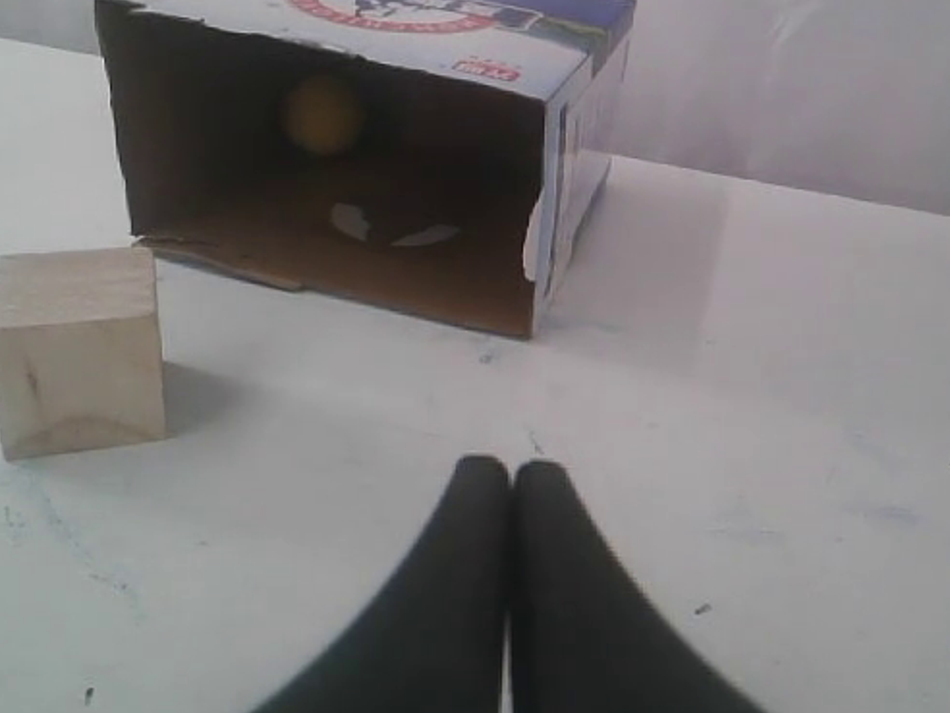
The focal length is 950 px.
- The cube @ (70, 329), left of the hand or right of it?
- left
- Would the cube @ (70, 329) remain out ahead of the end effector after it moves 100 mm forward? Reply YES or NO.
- YES
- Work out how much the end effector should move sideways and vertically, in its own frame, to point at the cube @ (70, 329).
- left by 164 mm, down by 74 mm
